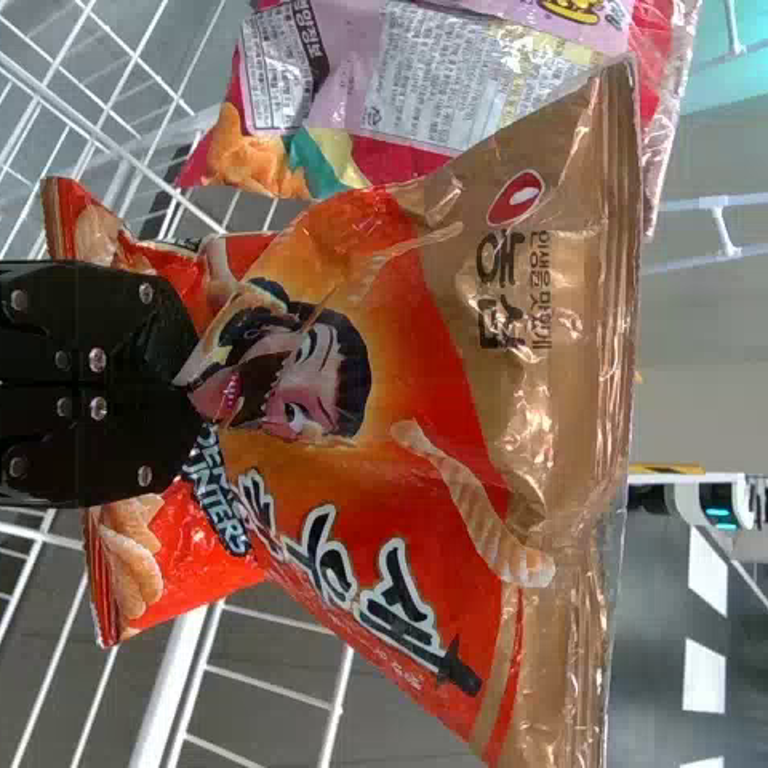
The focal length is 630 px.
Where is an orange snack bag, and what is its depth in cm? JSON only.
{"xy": [413, 375], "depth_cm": 14.1}
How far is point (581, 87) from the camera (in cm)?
13.5
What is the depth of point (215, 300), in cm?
19.8
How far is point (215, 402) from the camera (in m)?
0.163
